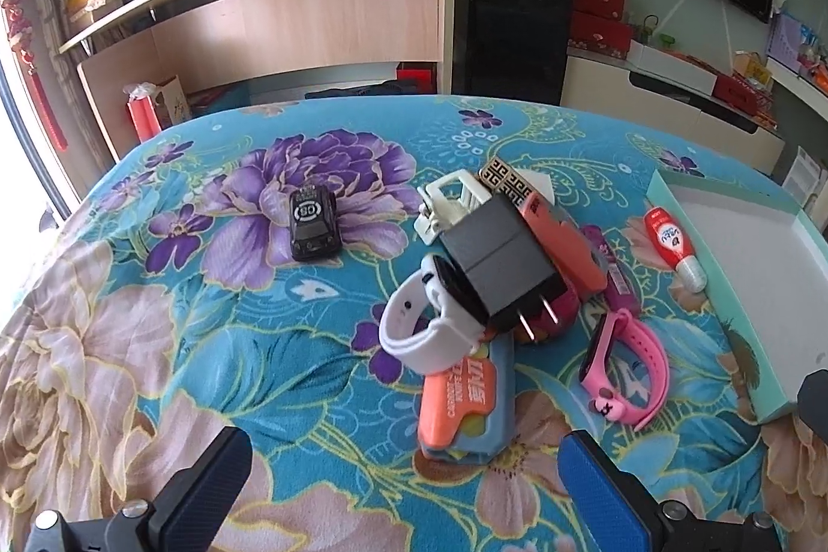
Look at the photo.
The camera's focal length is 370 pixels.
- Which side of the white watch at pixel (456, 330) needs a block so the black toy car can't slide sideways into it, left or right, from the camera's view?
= left
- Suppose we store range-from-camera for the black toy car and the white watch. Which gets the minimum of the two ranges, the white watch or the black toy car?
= the white watch
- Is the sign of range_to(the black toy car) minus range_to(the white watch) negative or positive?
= positive
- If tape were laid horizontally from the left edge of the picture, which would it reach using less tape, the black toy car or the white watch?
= the black toy car
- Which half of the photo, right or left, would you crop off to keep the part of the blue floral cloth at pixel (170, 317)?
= right
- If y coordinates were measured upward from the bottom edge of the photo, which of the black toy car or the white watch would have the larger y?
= the black toy car
